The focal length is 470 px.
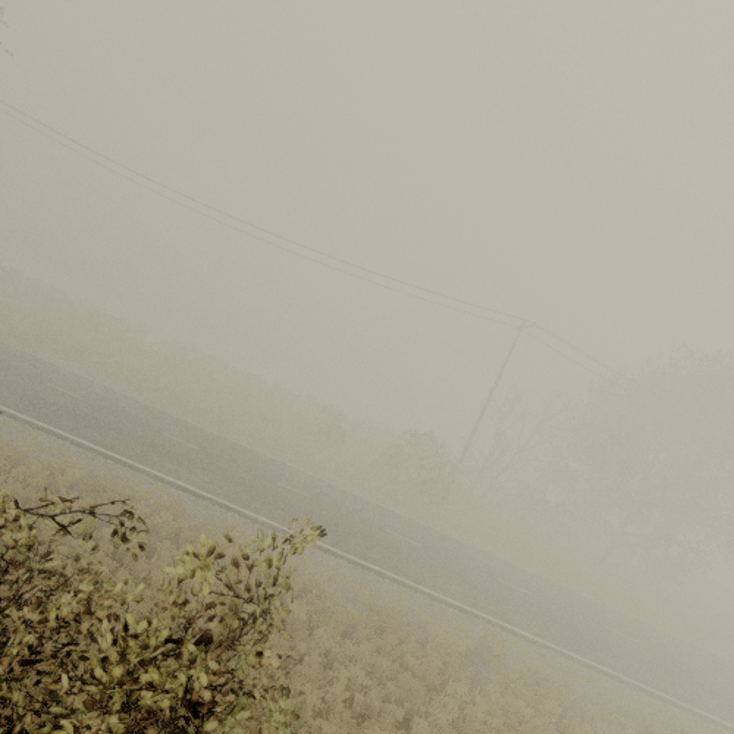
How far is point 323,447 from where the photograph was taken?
28.5m

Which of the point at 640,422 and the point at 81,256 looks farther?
the point at 81,256

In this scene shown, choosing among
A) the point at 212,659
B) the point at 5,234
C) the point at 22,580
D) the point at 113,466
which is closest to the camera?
the point at 212,659

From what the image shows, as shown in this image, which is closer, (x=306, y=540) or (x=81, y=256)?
(x=306, y=540)

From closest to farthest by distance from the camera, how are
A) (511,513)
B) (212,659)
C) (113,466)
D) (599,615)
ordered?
1. (212,659)
2. (113,466)
3. (599,615)
4. (511,513)

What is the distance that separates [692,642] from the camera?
23398 millimetres

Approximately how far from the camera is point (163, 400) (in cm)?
2438

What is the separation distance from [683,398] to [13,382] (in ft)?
109

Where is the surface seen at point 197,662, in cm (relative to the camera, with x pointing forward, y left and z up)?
(328, 128, -223)

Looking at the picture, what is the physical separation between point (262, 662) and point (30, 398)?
17.1 m

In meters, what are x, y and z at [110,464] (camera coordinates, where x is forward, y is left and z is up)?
(14.49, 8.30, -3.21)

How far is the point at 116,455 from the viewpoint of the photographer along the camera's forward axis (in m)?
15.0

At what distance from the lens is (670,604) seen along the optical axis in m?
27.8

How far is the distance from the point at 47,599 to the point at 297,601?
27.8ft

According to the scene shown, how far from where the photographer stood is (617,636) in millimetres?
18717

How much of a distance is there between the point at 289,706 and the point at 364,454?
2800cm

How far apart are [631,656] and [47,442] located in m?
22.0

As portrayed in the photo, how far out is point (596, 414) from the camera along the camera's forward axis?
34000 millimetres

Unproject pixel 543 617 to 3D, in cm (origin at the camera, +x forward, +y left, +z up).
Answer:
(1735, -661, -952)

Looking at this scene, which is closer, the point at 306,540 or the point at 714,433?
the point at 306,540

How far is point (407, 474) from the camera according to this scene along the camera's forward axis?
28.0 meters

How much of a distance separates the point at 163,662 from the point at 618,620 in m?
23.8

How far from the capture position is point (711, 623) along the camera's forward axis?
28.2 metres
